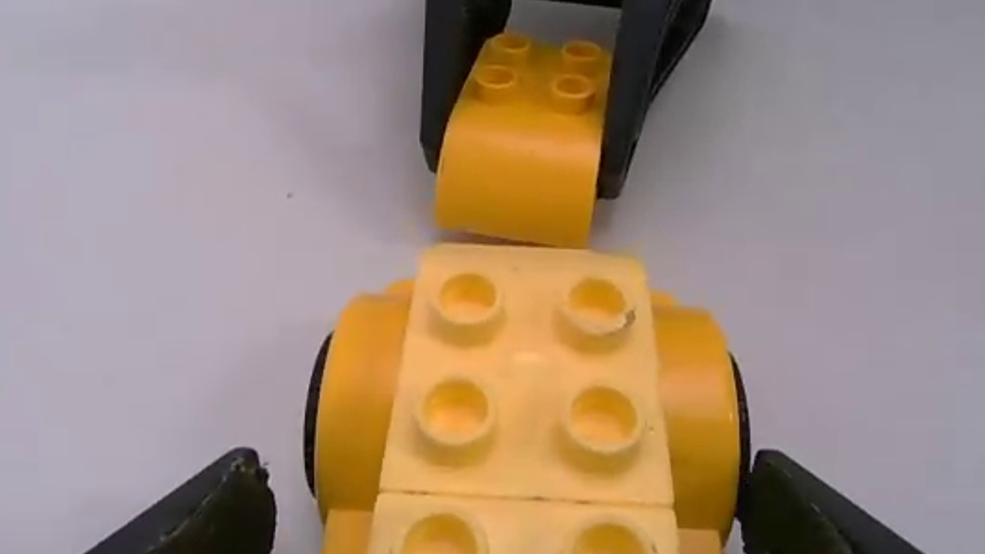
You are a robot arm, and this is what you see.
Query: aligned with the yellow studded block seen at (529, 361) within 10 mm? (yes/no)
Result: No.
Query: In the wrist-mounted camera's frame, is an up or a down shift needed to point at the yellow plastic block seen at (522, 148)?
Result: up
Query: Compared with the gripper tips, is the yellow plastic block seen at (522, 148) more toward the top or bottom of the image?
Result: Top.
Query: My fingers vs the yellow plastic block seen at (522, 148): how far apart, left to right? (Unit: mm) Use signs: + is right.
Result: 4
